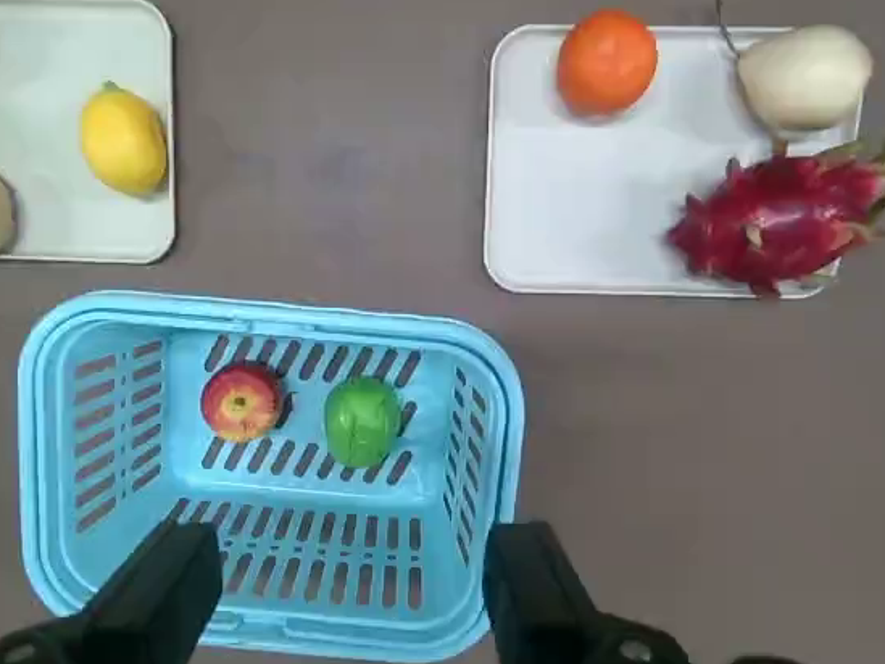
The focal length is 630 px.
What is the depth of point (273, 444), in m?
0.581
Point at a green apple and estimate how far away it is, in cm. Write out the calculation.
Pixel: (361, 423)
Opposite edges: (365, 376), (365, 468)
Span in pixels = 468 - 376 = 92 px
Physical span ≈ 7.5 cm
Depth = focal length × physical span / span in pixels = 630 × 7.5 / 92 = 51.4 cm
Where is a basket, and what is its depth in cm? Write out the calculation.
Pixel: (271, 630)
Opposite edges: (18, 455), (514, 499)
Span in pixels = √((514 - 18)² + (499 - 455)²) = 498 px
Physical span ≈ 32.5 cm
Depth = focal length × physical span / span in pixels = 630 × 32.5 / 498 = 41.1 cm
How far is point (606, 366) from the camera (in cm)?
56.0
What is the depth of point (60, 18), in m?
0.523
